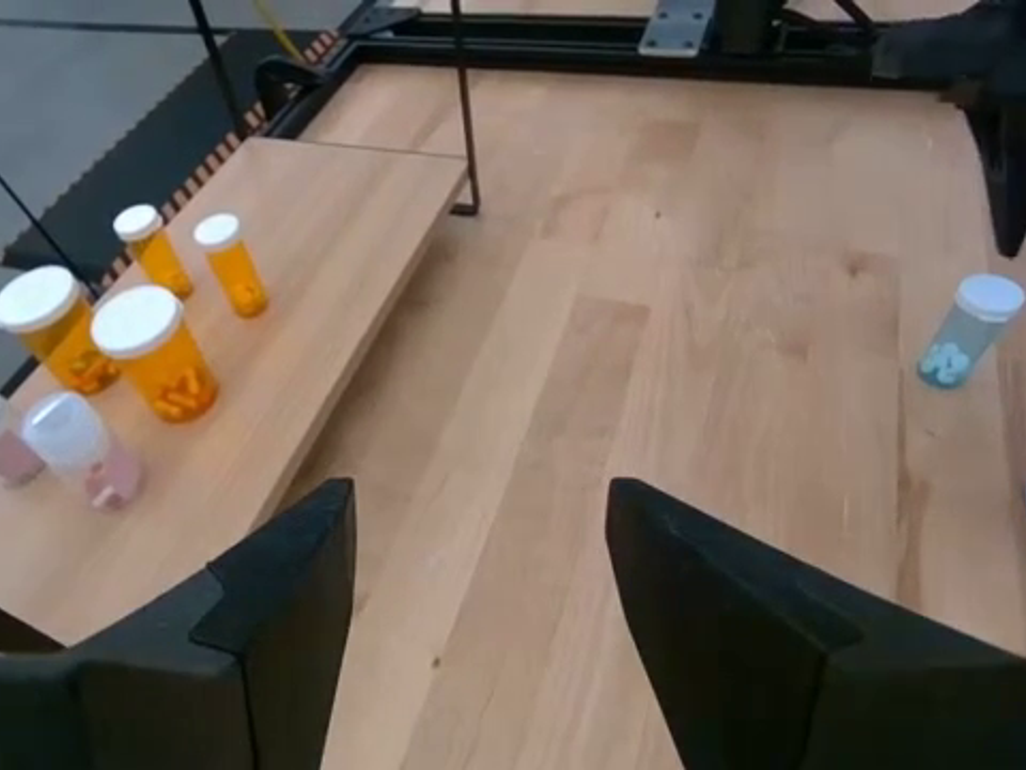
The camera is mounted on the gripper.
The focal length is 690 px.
> will need to grip the white bottle located at 65,435, how wide is it
No need to be exact.
30mm
> The tiny pale blue medicine bottle located at 988,302 — how long is it? No need to be exact.
64mm
> From end to end, how long is the white bottle located at 65,435? No need to be exact.
66mm
> How much distance separates the camera from the white bottle located at 65,435? No need to be exact.
317mm
